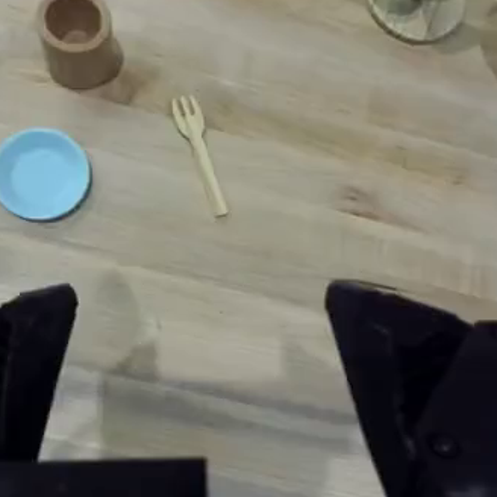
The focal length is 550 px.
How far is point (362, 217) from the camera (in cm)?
49.2
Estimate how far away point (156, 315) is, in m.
0.449
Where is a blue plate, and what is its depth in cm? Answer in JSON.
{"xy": [40, 165], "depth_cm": 45.8}
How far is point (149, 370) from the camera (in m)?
0.439
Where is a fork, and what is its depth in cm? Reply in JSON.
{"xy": [187, 112], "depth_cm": 48.5}
